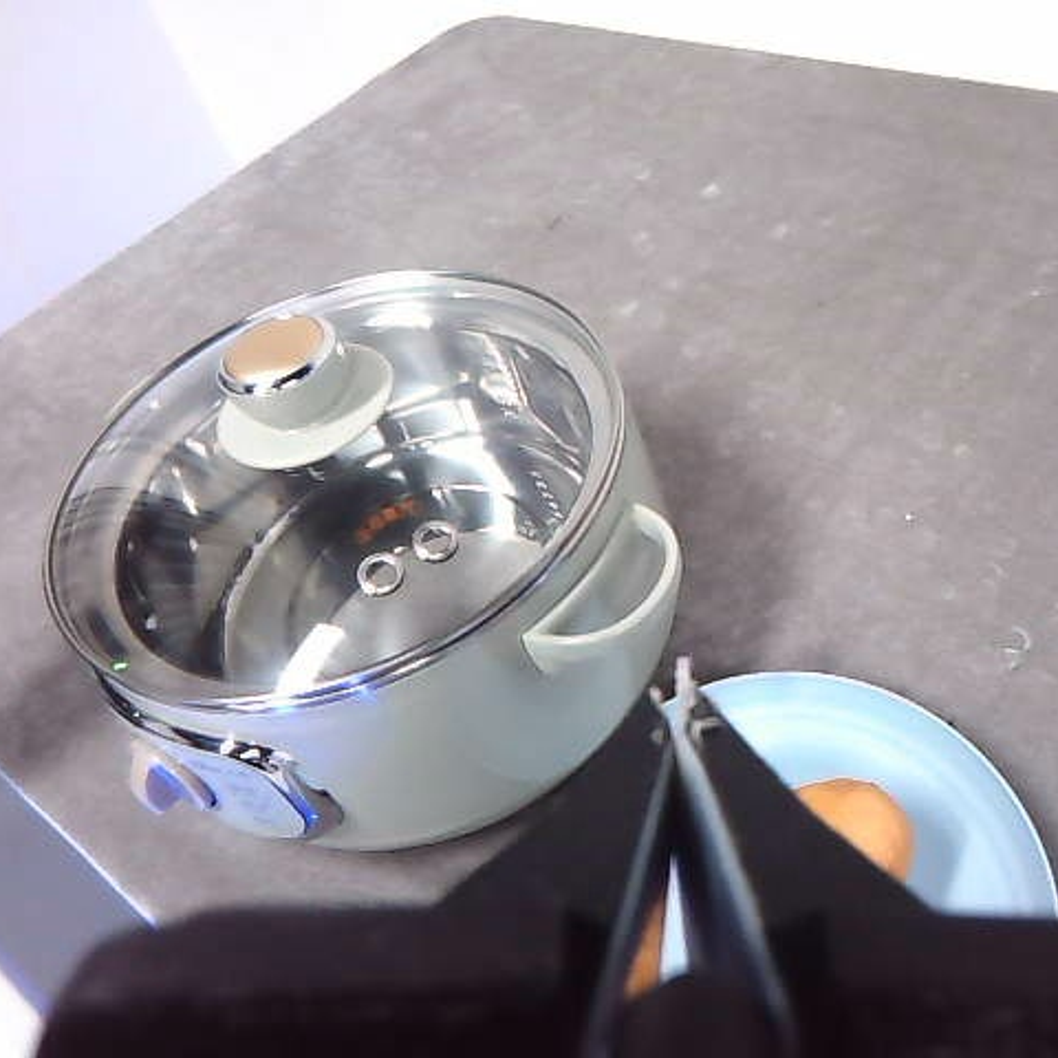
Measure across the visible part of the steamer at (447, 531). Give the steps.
Physical size ≈ 22.1 cm
Opposite edges: (108, 699), (640, 436)
Size in pixels = sqrt((640 - 108)^2 + (699 - 436)^2) = 593 px
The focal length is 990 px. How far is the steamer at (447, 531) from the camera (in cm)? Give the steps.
Distance from the camera = focal length * physical size / size in pixels = 990 * 22.1 / 593 = 36.9 cm
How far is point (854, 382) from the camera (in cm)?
58.6
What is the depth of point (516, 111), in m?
0.877
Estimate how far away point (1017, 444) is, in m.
0.532
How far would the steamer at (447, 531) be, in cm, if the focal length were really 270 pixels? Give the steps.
Distance from the camera = focal length * physical size / size in pixels = 270 * 22.1 / 593 = 10.1 cm
